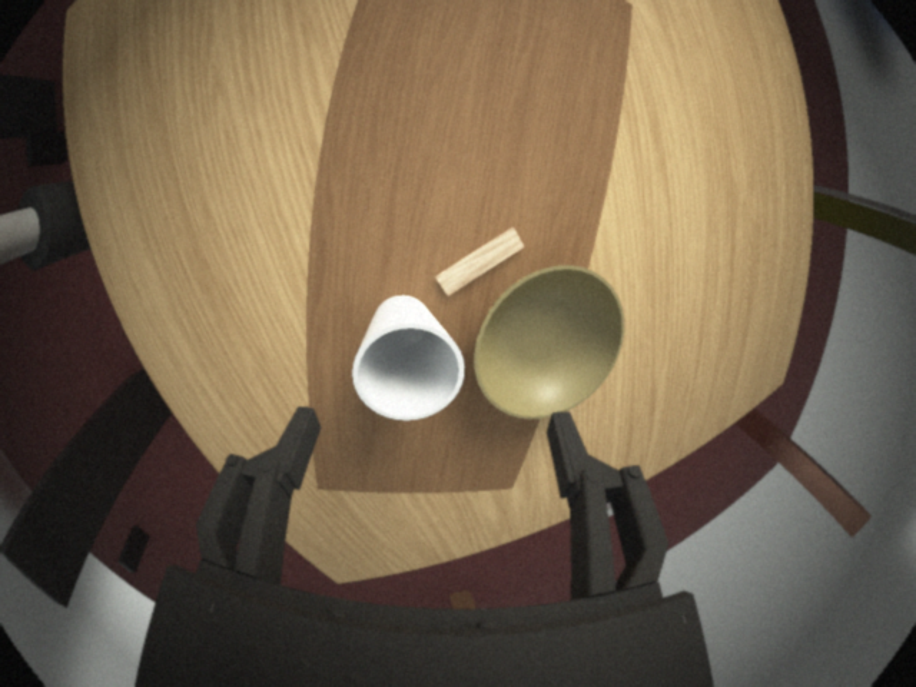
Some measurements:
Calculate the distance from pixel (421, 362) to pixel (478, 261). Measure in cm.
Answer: 9
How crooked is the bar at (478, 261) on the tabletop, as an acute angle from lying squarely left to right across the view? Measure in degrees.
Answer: 32
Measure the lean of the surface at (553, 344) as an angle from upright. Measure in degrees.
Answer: 90
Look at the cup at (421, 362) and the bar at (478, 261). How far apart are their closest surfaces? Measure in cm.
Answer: 2
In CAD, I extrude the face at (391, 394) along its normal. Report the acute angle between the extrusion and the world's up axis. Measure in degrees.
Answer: 83
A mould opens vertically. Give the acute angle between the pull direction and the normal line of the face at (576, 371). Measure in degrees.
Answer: 47
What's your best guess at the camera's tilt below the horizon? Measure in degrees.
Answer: 62
